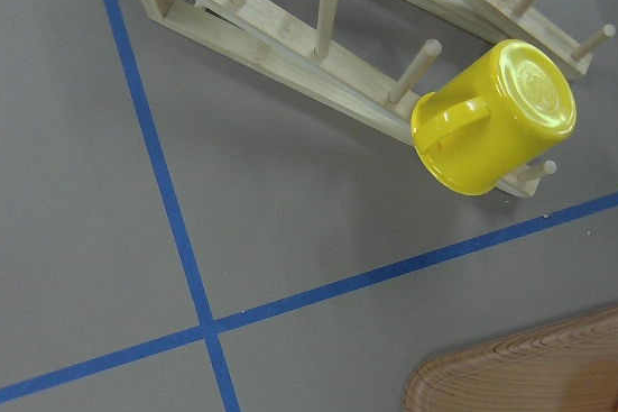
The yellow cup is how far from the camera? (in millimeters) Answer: 276 mm
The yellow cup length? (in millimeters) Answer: 93 mm
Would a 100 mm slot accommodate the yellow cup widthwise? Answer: yes
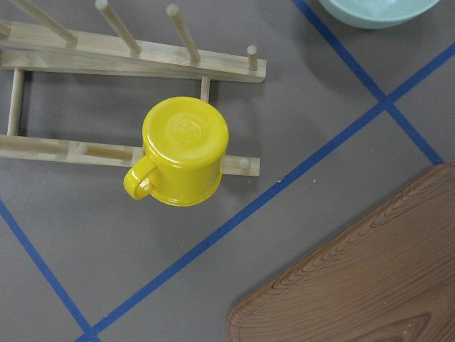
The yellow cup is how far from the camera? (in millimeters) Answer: 248 mm
